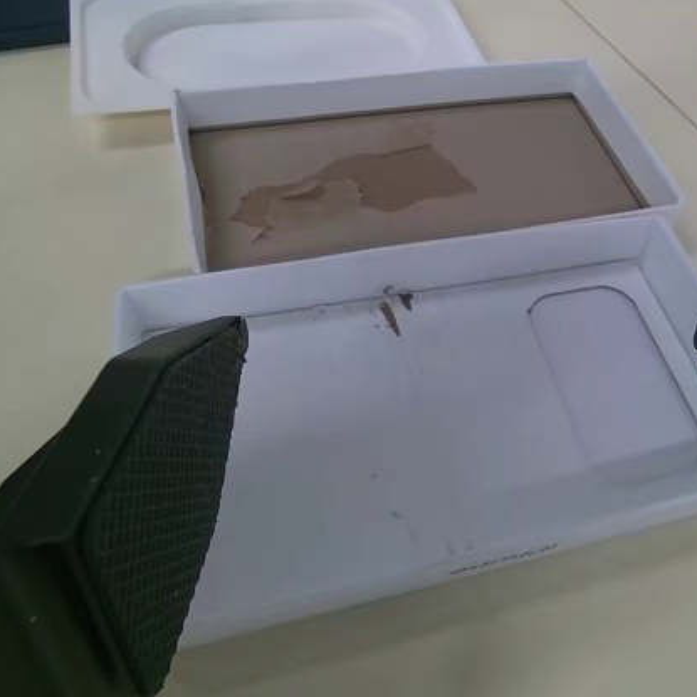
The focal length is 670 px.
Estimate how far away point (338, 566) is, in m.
0.165
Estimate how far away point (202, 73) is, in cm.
28.0
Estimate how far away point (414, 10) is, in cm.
32.4
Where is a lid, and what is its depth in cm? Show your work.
Pixel: (148, 37)
Opposite edges: (73, 50), (465, 27)
Size in the image = √((465 − 73)² + (50 − 27)²) = 393 px
True size ≈ 17.3 cm
Depth = focal length × true size ÷ size in the image = 670 × 17.3 ÷ 393 = 29.5 cm
